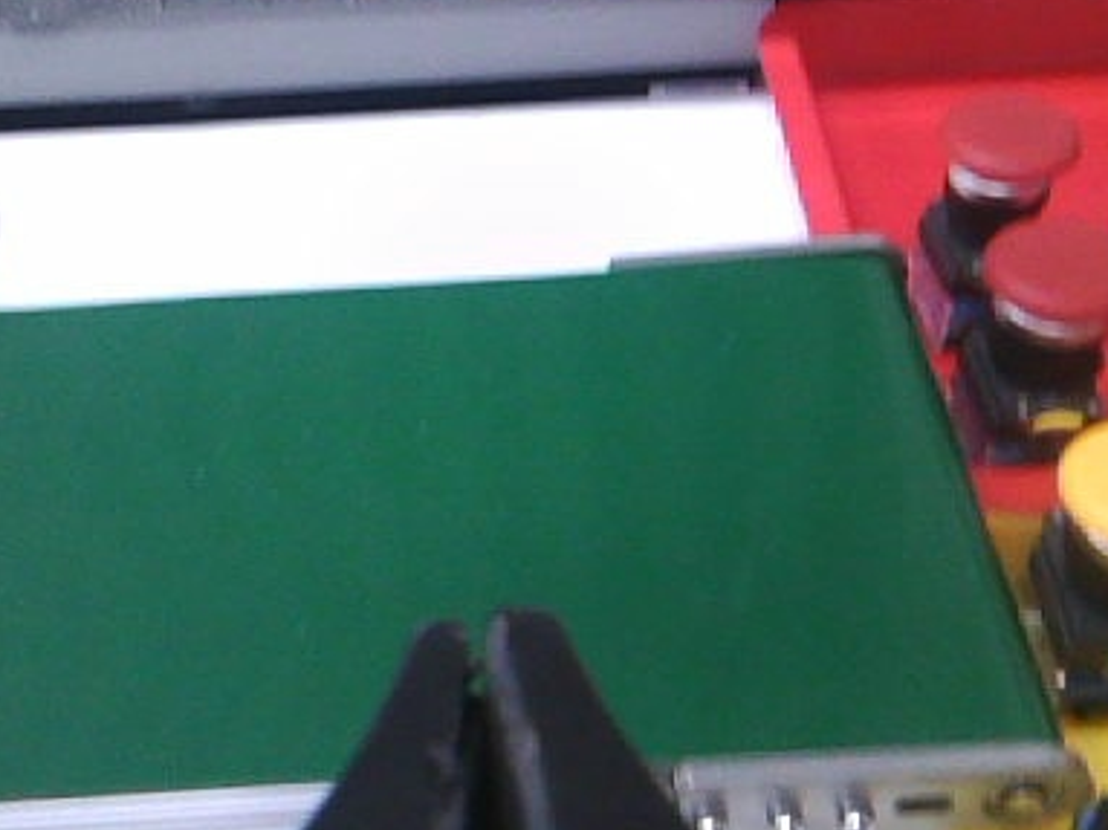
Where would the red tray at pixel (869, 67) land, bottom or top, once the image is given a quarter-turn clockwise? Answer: Bottom
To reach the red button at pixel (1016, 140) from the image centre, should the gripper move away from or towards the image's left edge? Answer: Away from
